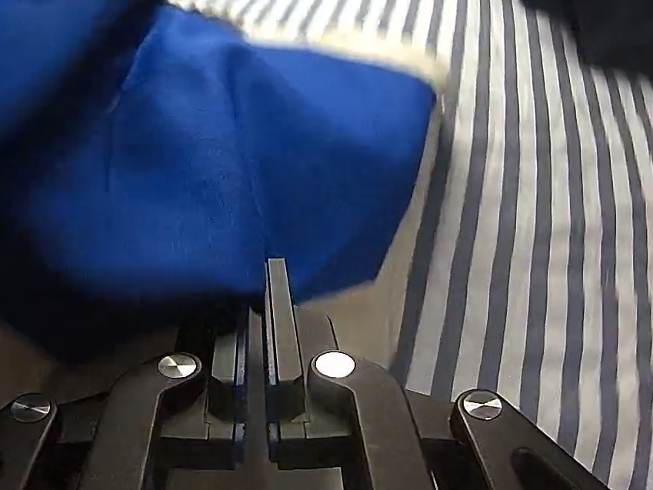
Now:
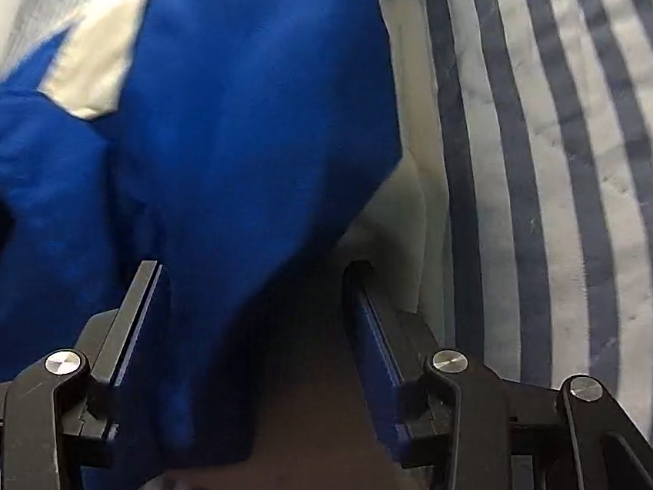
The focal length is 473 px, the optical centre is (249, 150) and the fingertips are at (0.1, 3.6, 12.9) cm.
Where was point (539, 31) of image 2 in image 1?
[498, 259]
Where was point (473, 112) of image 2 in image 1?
[431, 297]
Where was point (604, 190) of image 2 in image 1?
[500, 379]
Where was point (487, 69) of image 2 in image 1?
[451, 268]
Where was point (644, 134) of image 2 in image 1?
[541, 354]
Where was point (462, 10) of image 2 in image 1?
[450, 216]
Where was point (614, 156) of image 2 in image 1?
[515, 360]
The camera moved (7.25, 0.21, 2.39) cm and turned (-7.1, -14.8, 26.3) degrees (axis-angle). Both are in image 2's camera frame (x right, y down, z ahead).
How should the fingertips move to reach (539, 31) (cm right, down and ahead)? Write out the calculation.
In image 1: (498, 259)
Lens distortion: large, but it has little effect on this depth
With the camera's turn undone = (498, 259) rotated by (7.1, 14.8, -26.3) degrees = (692, 40)
Disparity in x = 692 - 539 = 153 px
Pixels from centre = 692 - 249 = 443 px
Depth = (focal length · move right - pixels from centre · move ahead) / disparity = (473 · 7.25 - 443 · 2.39) / 153 = (3429.25 - 1058.77) / 153 = 2370.48 / 153 = 15.5 cm
Right of the camera ≈ 11.3 cm
Down from the camera ≈ -4.6 cm
Offset = (right, down, depth) - fingertips = (11.3, -4.6, 15.5) - (0.1, 3.6, 12.9) = (11.2, -8.2, 2.6) cm
If I closed now, would that point be between the fingertips? no
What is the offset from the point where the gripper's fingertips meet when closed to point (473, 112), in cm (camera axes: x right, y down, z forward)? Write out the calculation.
In image 1: (431, 297)
Lens distortion: too large to triangulate
Estimated depth ≈ 15.9 cm
Right of the camera ≈ 8.2 cm
Down from the camera ≈ -1.4 cm
Offset = (right, down, depth) - fingertips = (8.2, -1.4, 15.9) - (0.1, 3.6, 12.9) = (8.1, -5.0, 3.0) cm
If I closed now, would that point be between the fingertips? no
